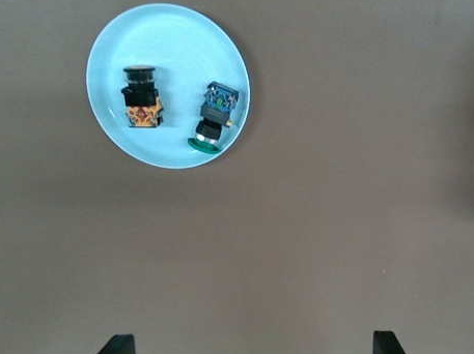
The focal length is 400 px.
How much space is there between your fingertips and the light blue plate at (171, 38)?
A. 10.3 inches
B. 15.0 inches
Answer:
B
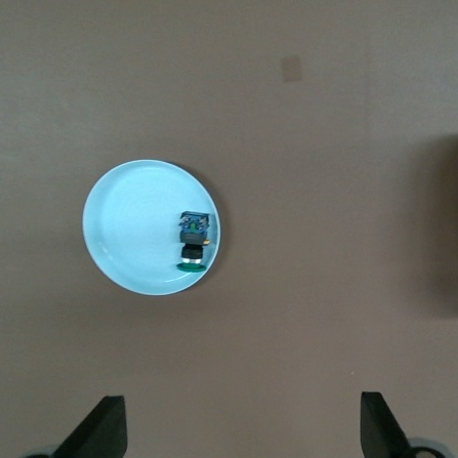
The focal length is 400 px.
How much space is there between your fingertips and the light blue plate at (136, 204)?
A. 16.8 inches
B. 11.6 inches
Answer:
A
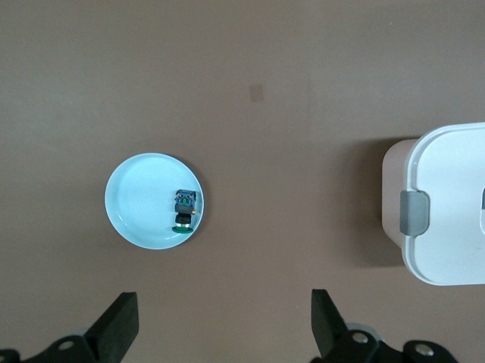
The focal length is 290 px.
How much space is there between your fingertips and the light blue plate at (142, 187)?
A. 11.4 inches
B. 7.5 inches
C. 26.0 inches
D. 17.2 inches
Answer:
D
